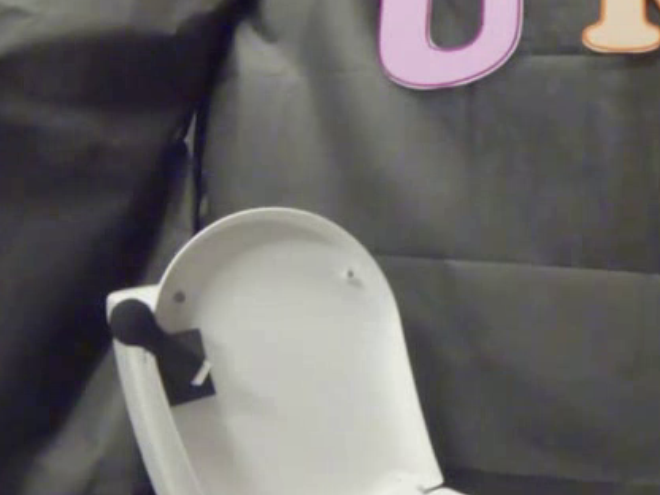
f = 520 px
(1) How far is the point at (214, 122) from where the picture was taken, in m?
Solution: 1.037 m
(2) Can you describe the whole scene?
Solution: A white, rounded piece resembling an upright toilet lid stands in the lower part of the view, with a black object that has a round end and a squarish part at its left side. Behind it hangs dark, wrinkled sheeting. The lower parts of a pink letter shape and an orange one show at the top right.
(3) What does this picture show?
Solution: It shows a raised white piece that looks like a toilet lid, in front of a dark, creased backdrop with parts of colourful letters at the top.
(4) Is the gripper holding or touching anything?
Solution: No gripper can be clearly seen in the photo, so nothing can be seen being held or touched by one.
